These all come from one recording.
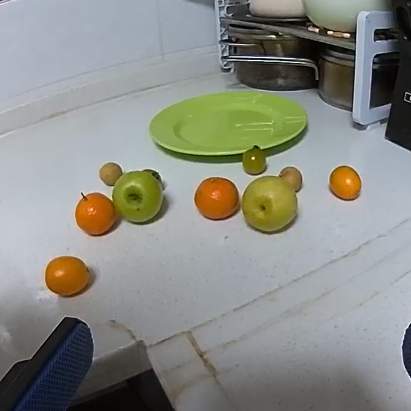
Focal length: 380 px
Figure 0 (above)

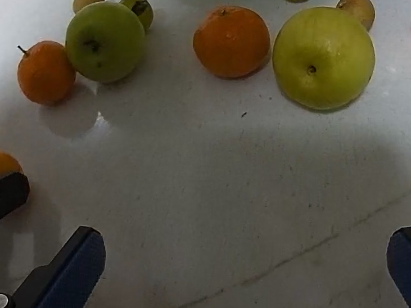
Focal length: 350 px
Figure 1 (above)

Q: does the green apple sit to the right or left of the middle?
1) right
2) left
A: 1
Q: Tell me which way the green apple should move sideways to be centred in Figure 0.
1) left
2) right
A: 1
